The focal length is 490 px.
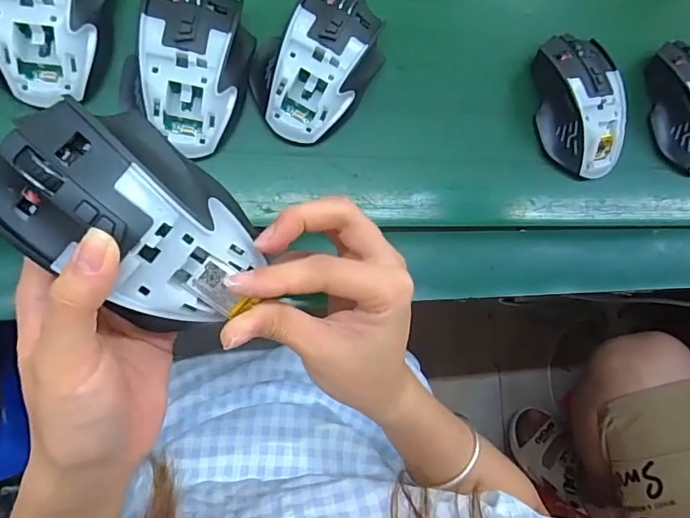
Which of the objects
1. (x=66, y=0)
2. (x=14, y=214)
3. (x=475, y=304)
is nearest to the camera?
(x=14, y=214)

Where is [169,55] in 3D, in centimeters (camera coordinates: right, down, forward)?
(-10.6, -12.3, 30.1)

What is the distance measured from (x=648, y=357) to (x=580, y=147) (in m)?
0.383

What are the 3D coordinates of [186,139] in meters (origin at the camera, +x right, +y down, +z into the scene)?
(-0.101, -0.076, 0.318)

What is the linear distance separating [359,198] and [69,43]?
0.656ft

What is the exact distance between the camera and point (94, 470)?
0.687ft

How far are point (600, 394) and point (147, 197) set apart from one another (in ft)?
2.257

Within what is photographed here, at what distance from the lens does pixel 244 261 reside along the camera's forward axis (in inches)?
8.93

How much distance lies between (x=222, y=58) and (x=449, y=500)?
293 mm

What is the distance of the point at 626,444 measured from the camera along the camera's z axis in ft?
2.035

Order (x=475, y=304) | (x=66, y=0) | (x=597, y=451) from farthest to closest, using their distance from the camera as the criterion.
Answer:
(x=475, y=304)
(x=597, y=451)
(x=66, y=0)

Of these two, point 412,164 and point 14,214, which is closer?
point 14,214

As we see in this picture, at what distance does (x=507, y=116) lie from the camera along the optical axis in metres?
0.385

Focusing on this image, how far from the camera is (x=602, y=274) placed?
0.374 m

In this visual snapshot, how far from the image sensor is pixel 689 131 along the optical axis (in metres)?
0.397

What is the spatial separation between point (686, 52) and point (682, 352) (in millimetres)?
394

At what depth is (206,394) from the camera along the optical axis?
428mm

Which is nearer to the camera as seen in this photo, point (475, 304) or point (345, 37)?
point (345, 37)

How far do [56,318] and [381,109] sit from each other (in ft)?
0.868

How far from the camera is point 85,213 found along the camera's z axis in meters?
0.190

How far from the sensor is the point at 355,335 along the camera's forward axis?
0.235 m

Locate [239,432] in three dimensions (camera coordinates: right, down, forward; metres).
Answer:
(-0.084, 0.139, 0.395)

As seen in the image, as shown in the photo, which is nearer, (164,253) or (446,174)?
(164,253)
